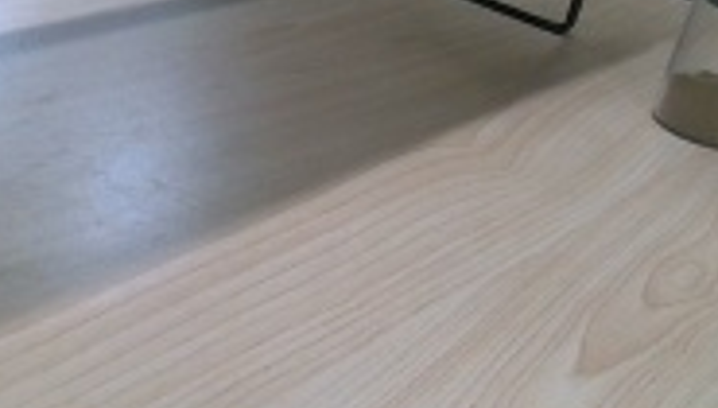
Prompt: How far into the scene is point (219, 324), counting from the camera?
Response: 32.5 centimeters

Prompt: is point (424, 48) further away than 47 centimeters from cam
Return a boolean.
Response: true

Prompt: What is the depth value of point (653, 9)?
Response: 74.2 centimeters

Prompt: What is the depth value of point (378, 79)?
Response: 54.8 centimeters

